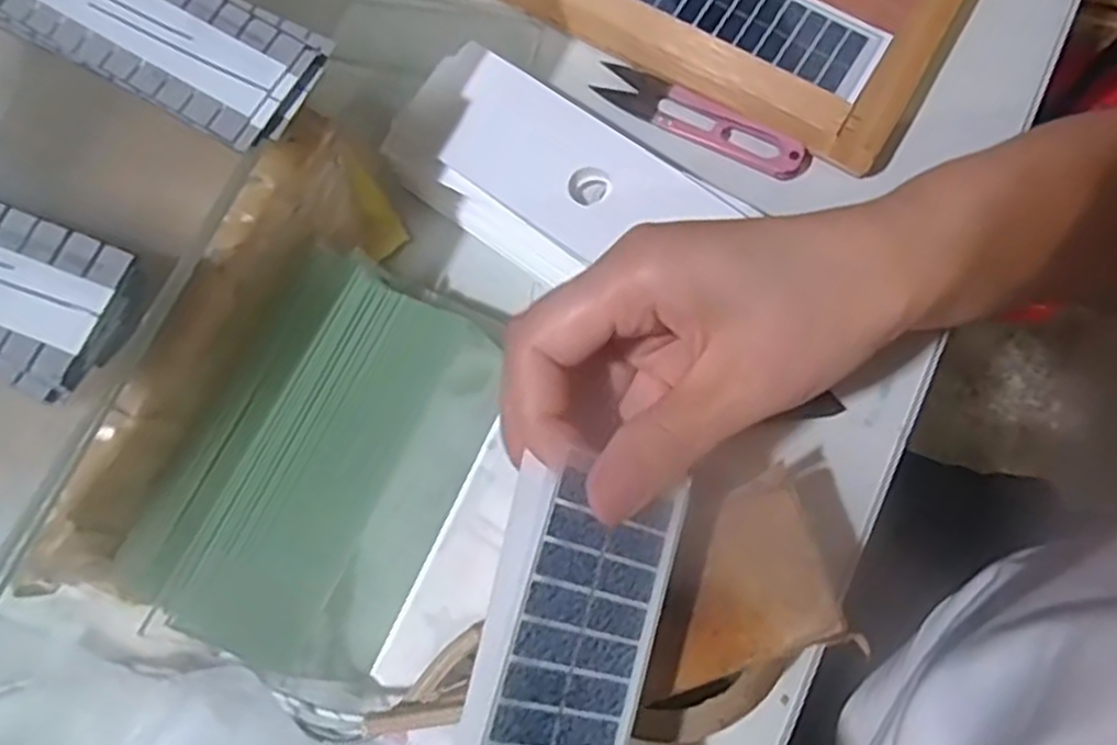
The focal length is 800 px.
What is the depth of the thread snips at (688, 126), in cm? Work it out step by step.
Edges: (606, 72), (810, 163)
Physical size ≈ 10.2 cm
Size in pixels = √((810 − 606)² + (163 − 72)²) = 223 px
Depth = focal length × physical size ÷ size in pixels = 800 × 10.2 ÷ 223 = 36.6 cm
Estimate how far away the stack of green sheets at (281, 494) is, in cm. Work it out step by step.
Edges: (461, 311), (248, 669)
Physical size ≈ 15.6 cm
Size in pixels = √((461 − 248)² + (669 − 311)²) = 417 px
Depth = focal length × physical size ÷ size in pixels = 800 × 15.6 ÷ 417 = 29.9 cm
